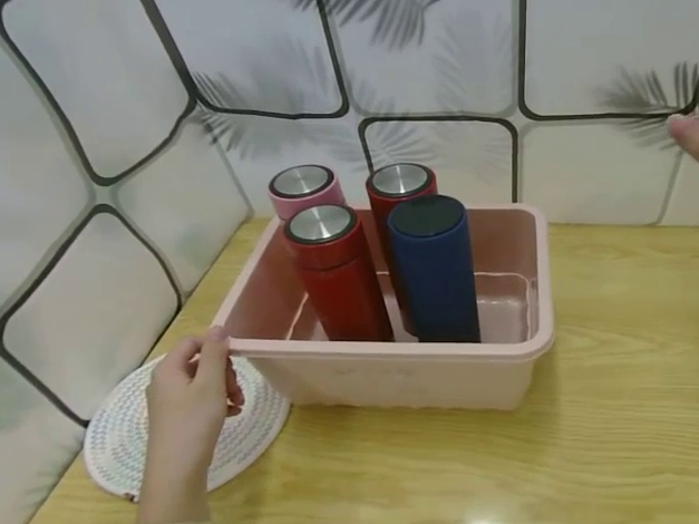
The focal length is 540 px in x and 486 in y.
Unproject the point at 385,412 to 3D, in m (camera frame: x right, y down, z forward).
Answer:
(0.036, 0.169, 0.542)

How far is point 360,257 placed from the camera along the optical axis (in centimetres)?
46.8

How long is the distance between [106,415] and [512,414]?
0.410 metres

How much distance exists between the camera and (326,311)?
1.621 ft

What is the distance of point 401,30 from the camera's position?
0.551 metres

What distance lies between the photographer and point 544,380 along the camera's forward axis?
521 millimetres

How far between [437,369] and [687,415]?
0.257 meters

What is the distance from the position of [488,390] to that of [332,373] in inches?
5.42

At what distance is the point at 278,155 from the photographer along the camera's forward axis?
73.7cm

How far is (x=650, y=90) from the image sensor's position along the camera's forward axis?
20.49 inches

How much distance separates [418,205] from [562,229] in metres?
0.355

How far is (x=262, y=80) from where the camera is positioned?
2.109 feet

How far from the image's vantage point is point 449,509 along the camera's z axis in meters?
0.452

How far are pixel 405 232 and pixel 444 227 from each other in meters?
0.032

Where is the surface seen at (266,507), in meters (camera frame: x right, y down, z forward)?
(-0.071, 0.242, 0.499)

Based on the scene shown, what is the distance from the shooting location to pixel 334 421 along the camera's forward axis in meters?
0.547

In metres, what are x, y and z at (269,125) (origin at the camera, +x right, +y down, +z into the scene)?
(-0.094, -0.186, 0.700)

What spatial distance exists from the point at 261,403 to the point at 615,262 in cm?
45.2
